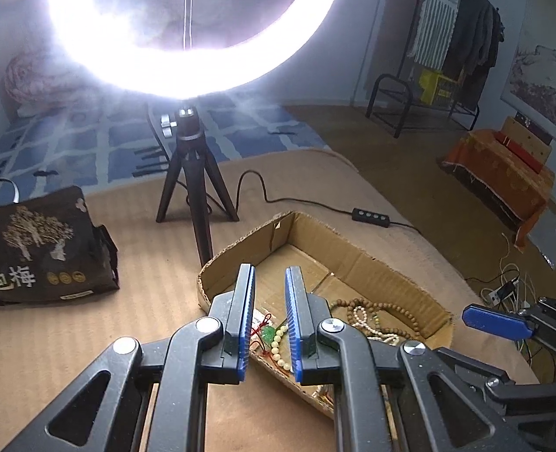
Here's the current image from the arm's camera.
1. The surface at (x=450, y=147): how much farther than the surface at (x=71, y=346)? (Unit: feet) Just the number.
5
2. dist the surface at (x=76, y=80) to the surface at (x=71, y=346)? (Unit: feet) Just the number.
3
3. Of the surface at (x=355, y=130) and the surface at (x=76, y=80), which one is farther from the camera?
surface at (x=355, y=130)
4. Quick one: depth of the surface at (x=224, y=145)? (Unit: feet) Just the number.
2
